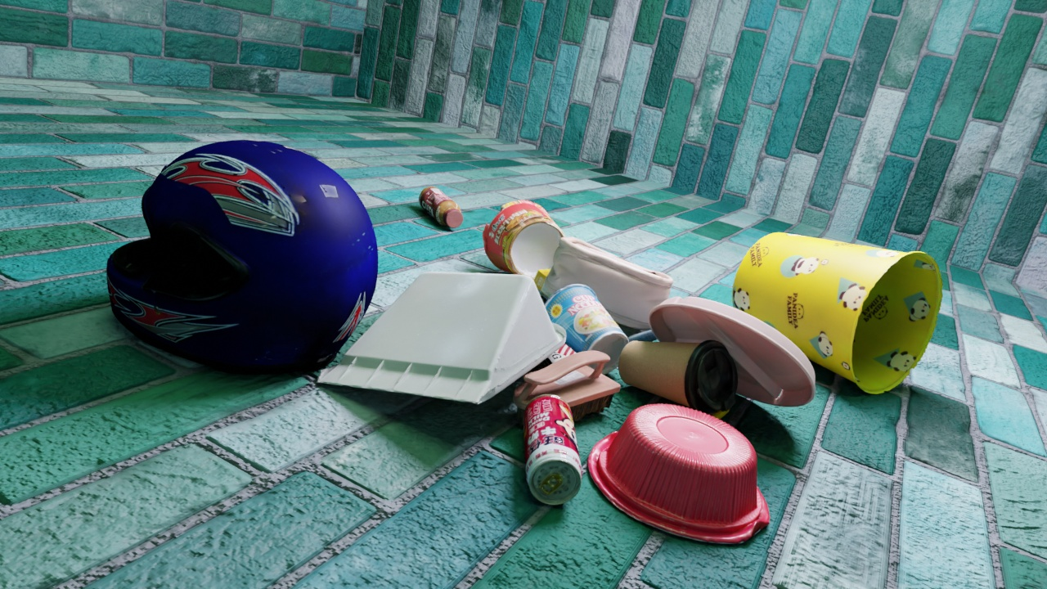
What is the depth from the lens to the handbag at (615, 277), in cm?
125.1
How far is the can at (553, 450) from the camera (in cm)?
75.5
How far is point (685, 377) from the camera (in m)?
0.911
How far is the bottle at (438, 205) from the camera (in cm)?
164.5
